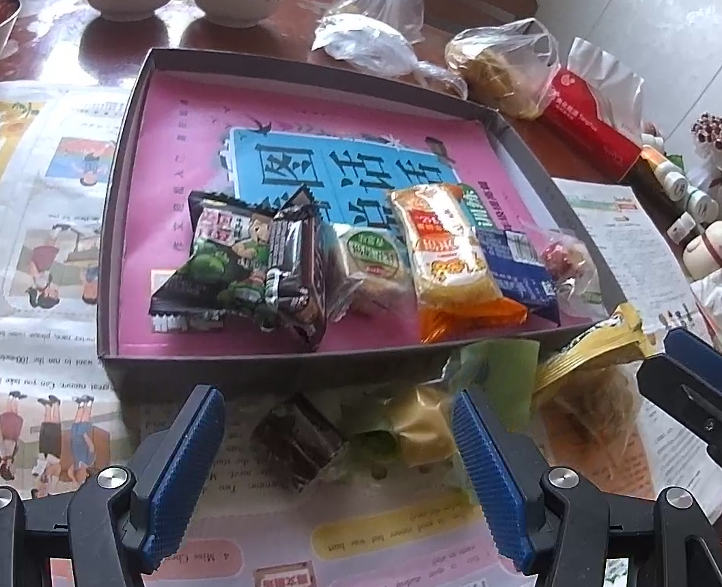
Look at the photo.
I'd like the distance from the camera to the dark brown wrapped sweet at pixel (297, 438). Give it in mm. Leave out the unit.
139
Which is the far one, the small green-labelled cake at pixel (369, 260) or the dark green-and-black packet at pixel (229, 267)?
small green-labelled cake
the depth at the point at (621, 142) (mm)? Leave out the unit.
480
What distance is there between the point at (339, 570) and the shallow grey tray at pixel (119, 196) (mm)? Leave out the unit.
182
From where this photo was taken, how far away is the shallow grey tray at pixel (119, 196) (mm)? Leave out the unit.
164
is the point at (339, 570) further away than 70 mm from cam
yes
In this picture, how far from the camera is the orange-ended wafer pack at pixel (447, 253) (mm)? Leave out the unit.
193
